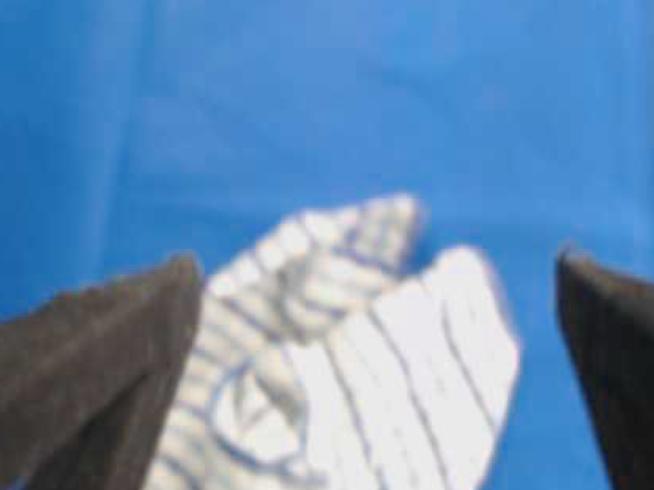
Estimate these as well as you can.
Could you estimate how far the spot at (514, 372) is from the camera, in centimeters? Looks like 45.4 centimeters.
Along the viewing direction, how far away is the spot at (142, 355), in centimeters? The depth is 14.0 centimeters.
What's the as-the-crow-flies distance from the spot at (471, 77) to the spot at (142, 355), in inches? The distance is about 16.2 inches.
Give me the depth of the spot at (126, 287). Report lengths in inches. About 5.6 inches.
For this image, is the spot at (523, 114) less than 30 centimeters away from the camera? No
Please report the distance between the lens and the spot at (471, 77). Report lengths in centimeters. It's roughly 52.6 centimeters from the lens.
